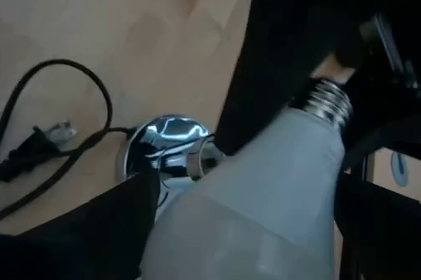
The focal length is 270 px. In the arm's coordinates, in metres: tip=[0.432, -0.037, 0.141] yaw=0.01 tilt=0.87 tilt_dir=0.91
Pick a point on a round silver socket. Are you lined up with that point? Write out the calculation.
Round silver socket: pixel (163, 143)
Going straight down, the gripper lands at: (124, 193)
Error right in the picture ≈ 0.030 m
Error up in the picture ≈ 0.046 m
Picture right, in the arm's axes = (cos(yaw), sin(yaw)) = (cos(0.01), sin(0.01)) = (1.000, 0.010)
Picture up, in the arm's axes = (-sin(yaw), cos(yaw)) = (-0.010, 1.000)
Move = error right · picture right + error up · picture up = 0.030 · (1.000, 0.010) + 0.046 · (-0.010, 1.000) = (0.030, 0.046) m
Target = tip + move = (0.432, -0.037) + (0.030, 0.046) = (0.462, 0.009) m
Length of the move = √(0.030² + 0.046²) = 0.055 m
Lined up (within 0.02 m)? 0.055 ≥ 0.02, so no
